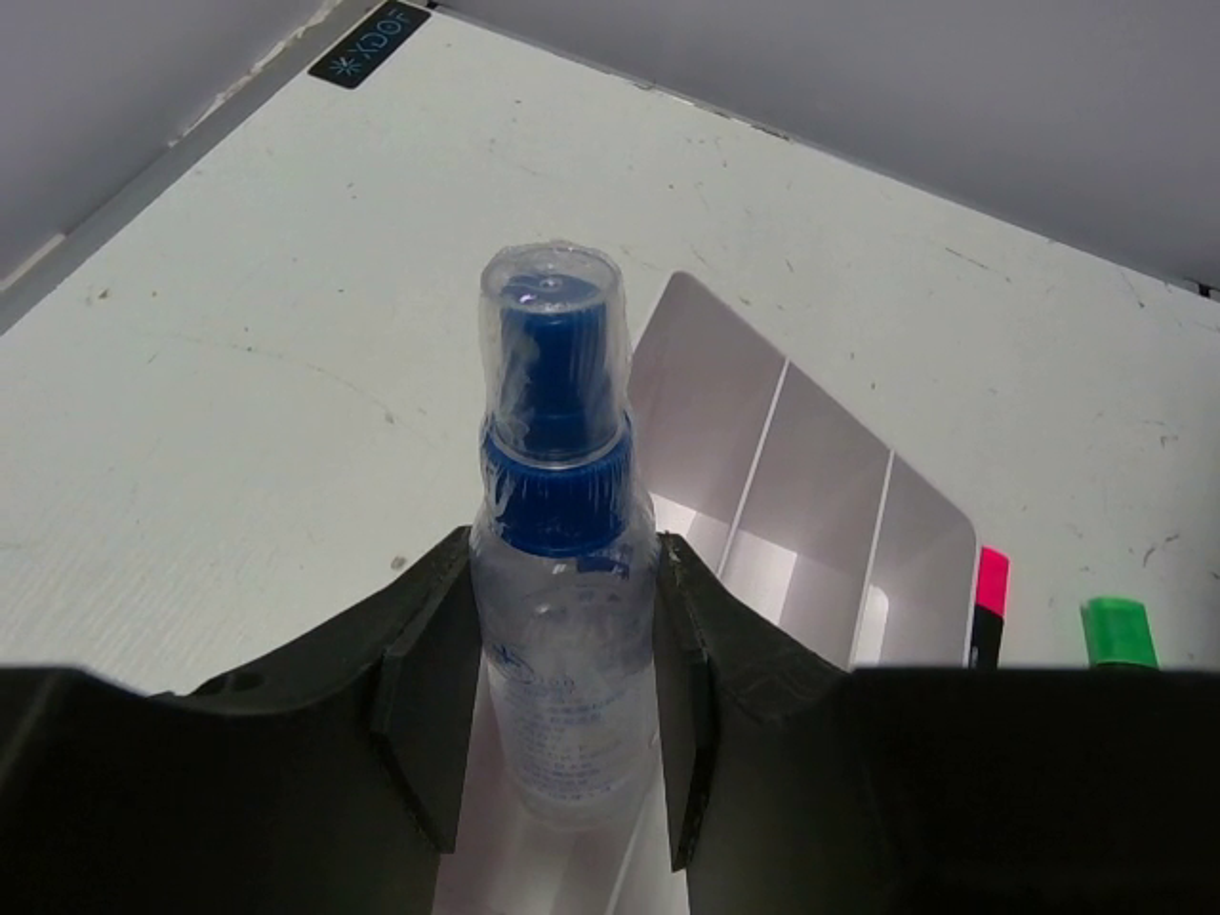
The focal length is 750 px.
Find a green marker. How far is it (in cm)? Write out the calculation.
Pixel: (1116, 620)
Edges: (1087, 639), (1147, 629)
Span in the image = sqrt((1147 - 1087)^2 + (639 - 629)^2) = 61 px
True span ≈ 2.6 cm
Depth = focal length * true span / span in the image = 750 * 2.6 / 61 = 32.0 cm
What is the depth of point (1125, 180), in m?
0.52
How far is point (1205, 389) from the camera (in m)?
0.45
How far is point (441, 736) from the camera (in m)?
0.11
